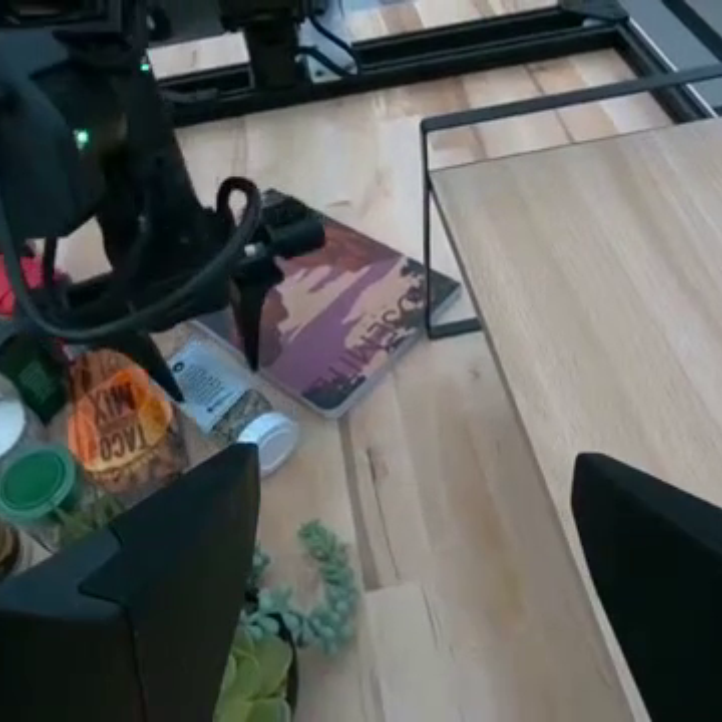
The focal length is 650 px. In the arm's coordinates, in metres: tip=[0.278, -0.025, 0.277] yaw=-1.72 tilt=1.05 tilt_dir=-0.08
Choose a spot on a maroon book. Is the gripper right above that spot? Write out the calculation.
Maroon book: pixel (345, 303)
Spot straight below the gripper: below the image
Gap right in the image ≈ -0.056 m
Gap up in the image ≈ 0.305 m
Image right, in the arm's axes = (cos(yaw), sin(yaw)) = (cos(-1.72), sin(-1.72)) = (-0.149, -0.989)
Image up, in the arm's axes = (-sin(yaw), cos(yaw)) = (0.989, -0.149)
Move = gap right × image right + gap up × image up = -0.056 × (-0.149, -0.989) + 0.305 × (0.989, -0.149) = (0.310, 0.010) m
Target = tip + move = (0.278, -0.025) + (0.310, 0.010) = (0.588, -0.015) m
Length of the move = √(0.310² + 0.010²) = 0.310 m
Lined up (within 0.02 m)? 0.310 ≥ 0.02, so no
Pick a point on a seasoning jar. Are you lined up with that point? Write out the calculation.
Seasoning jar: pixel (233, 414)
Spot straight below the gripper: below the image
Gap right in the image ≈ -0.130 m
Gap up in the image ≈ 0.198 m
Image right, in the arm's axes = (cos(yaw), sin(yaw)) = (cos(-1.72), sin(-1.72)) = (-0.149, -0.989)
Image up, in the arm's axes = (-sin(yaw), cos(yaw)) = (0.989, -0.149)
Move = gap right × image right + gap up × image up = -0.130 × (-0.149, -0.989) + 0.198 × (0.989, -0.149) = (0.215, 0.099) m
Target = tip + move = (0.278, -0.025) + (0.215, 0.099) = (0.493, 0.074) m
Length of the move = √(0.215² + 0.099²) = 0.237 m
Lined up (within 0.02 m)? 0.237 ≥ 0.02, so no
